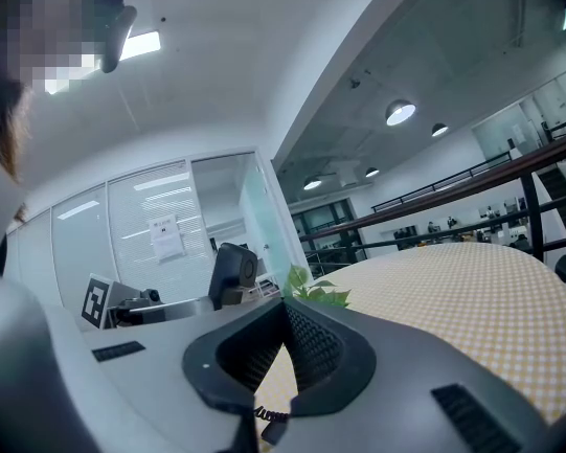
### Which is at less depth: the surface at (406,228) or the surface at (164,312)? Tell me briefly.
The surface at (164,312) is closer.

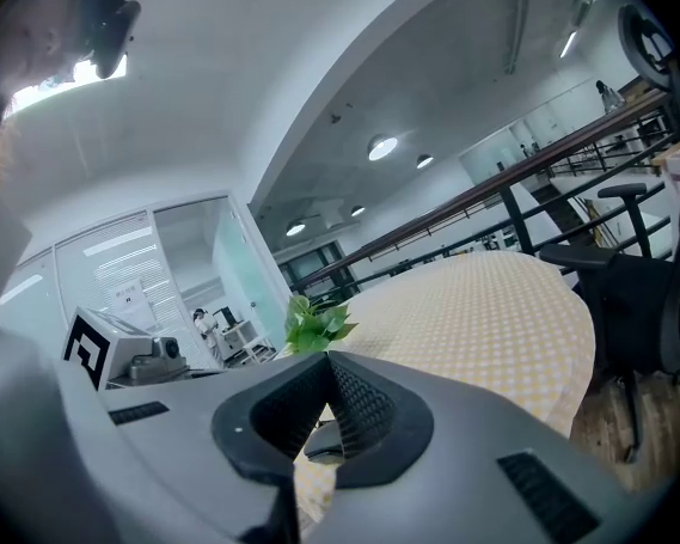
### Which is at less depth: the surface at (169,181) or the small potted green plant at (314,321)? Tell me briefly.
The small potted green plant at (314,321) is closer.

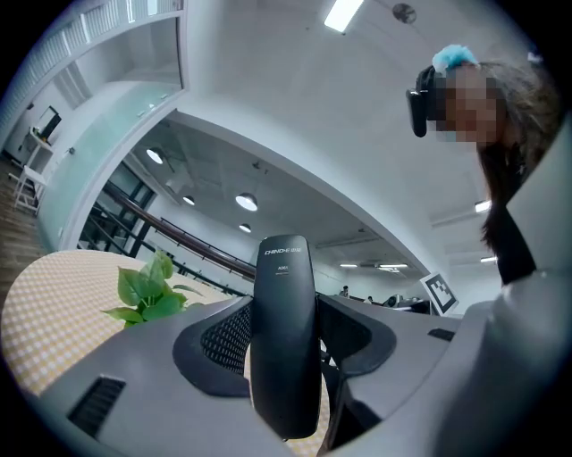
### Which is at less depth: the black telephone handset at (284,267) or the surface at (172,245)? Tell me briefly.
The black telephone handset at (284,267) is closer.

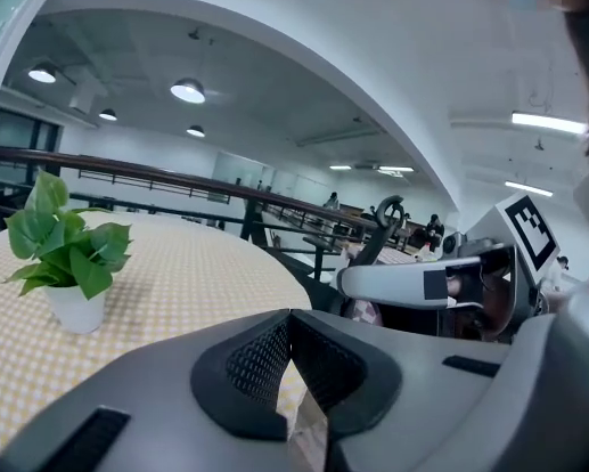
### Which is at less depth: the surface at (385,274) or the surface at (296,304)? Tell me briefly.
The surface at (385,274) is closer.

